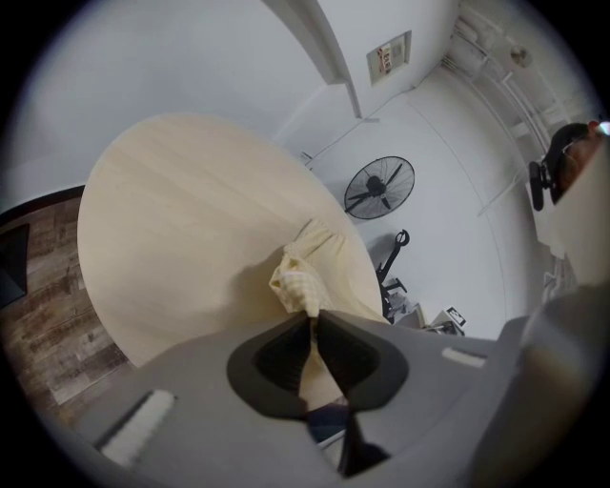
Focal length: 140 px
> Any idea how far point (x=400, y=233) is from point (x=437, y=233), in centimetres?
55.5 cm
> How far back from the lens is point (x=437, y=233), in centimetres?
137.3 cm
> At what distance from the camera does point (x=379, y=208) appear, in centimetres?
145.2 cm
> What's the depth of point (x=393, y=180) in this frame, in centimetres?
115.4 cm
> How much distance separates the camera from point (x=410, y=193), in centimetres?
127.4 cm
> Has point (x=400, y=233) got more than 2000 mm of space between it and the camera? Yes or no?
No
